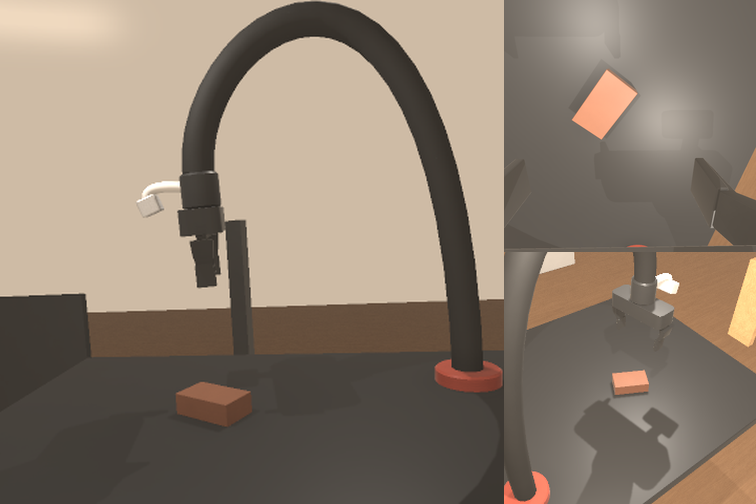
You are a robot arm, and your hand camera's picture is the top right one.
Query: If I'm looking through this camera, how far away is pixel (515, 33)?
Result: The camera is 23.5 cm from pixel (515, 33).
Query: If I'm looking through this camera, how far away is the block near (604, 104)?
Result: The camera is 24.3 cm from the block near (604, 104).
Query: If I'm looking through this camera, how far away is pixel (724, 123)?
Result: The camera is 28.8 cm from pixel (724, 123).
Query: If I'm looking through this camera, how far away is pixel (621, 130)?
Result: The camera is 28.8 cm from pixel (621, 130).
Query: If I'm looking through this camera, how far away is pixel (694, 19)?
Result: The camera is 23.3 cm from pixel (694, 19).
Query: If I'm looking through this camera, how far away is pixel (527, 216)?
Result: The camera is 35.0 cm from pixel (527, 216).
